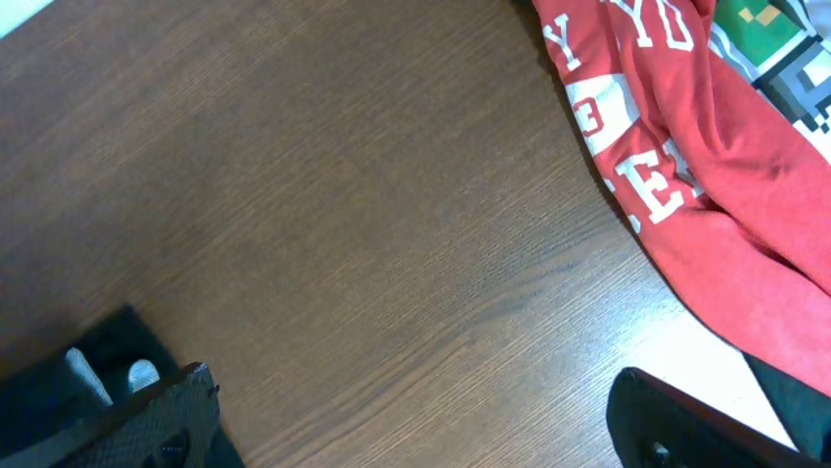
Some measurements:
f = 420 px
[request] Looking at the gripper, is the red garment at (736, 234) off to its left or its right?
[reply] right
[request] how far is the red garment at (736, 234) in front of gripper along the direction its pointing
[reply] 19.9 centimeters
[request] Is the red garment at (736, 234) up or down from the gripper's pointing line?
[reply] down
